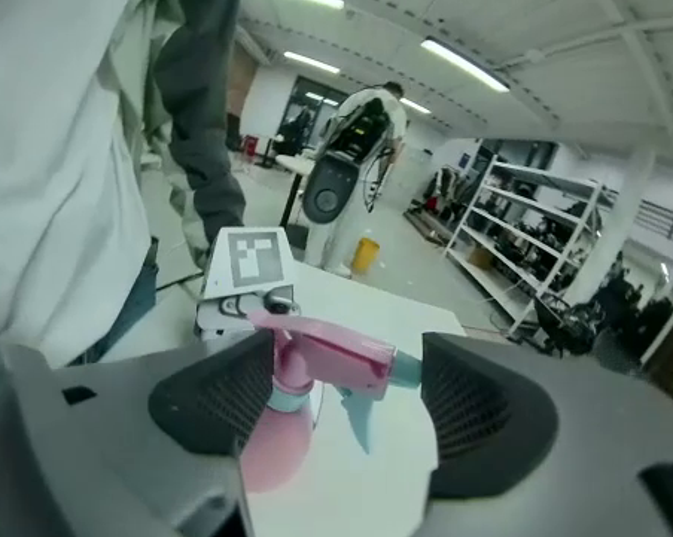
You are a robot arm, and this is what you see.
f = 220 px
### What distance is the spot at (192, 145) from the camera at?
about 218 millimeters

### For the spot at (218, 185) and the spot at (344, 356), which is farther from the camera?
the spot at (218, 185)

### camera to the spot at (337, 396) longer than camera to the spot at (286, 363)? (yes/no)
yes

### depth of the spot at (174, 109)
about 187 millimeters

### How far does the camera sit from the spot at (176, 155)?
about 220 millimeters

